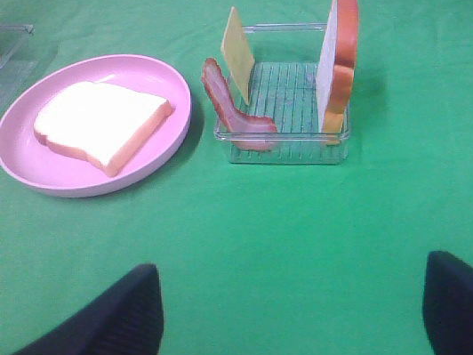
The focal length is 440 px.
**Is the bacon strip at [236, 120] sitting left or right of the fingertips? Reply in plain English.**
For alignment with the bacon strip at [236, 120], the direction of travel is left.

**Along the approach axis only, how far from the fingertips to the bacon strip at [236, 120]? No need to be exact. Reply in plain English.**
The gripper's remaining advance to be level with the bacon strip at [236, 120] is 14 inches.

**How far left or right of the fingertips is the plate at [52, 173]? No need to be exact. Reply in plain English.**
The arm's lateral step to align the jaws with the plate at [52, 173] is 9 inches to the left.

**If the hand keeps moving straight where it points, how far until the fingertips are level with the plate at [52, 173]? No need to be exact. Reply in plain English.**
Moving straight along its axis, the tool tip reaches the level of the plate at [52, 173] after 14 inches.

